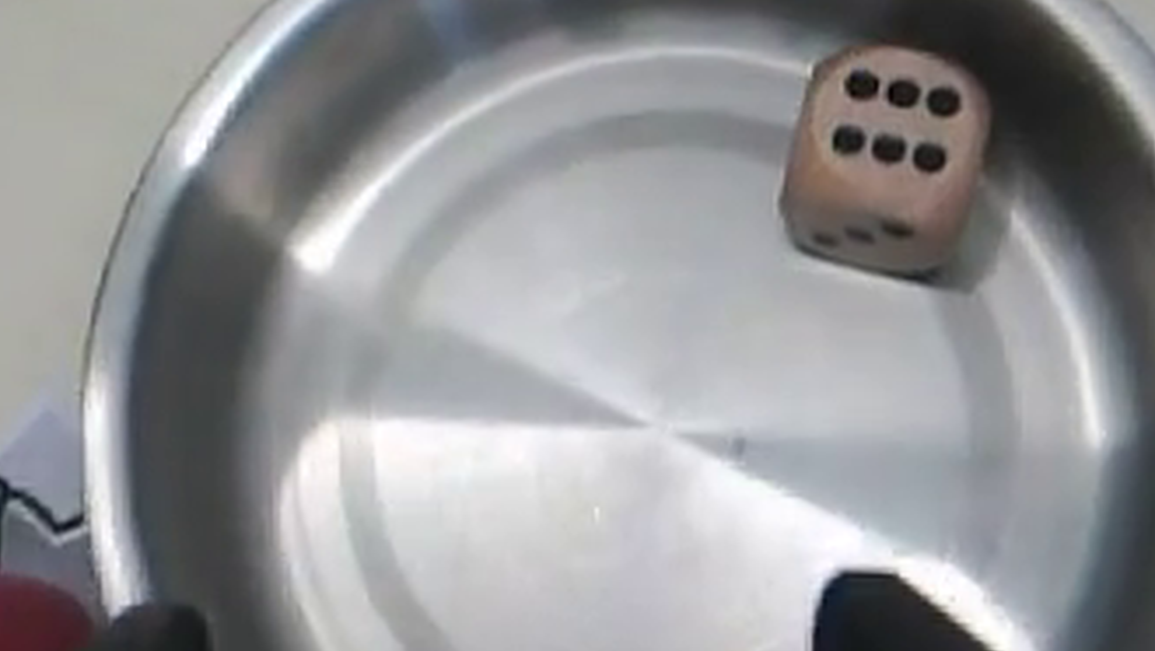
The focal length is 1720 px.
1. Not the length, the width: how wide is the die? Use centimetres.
2.8
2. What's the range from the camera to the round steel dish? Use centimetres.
30.4
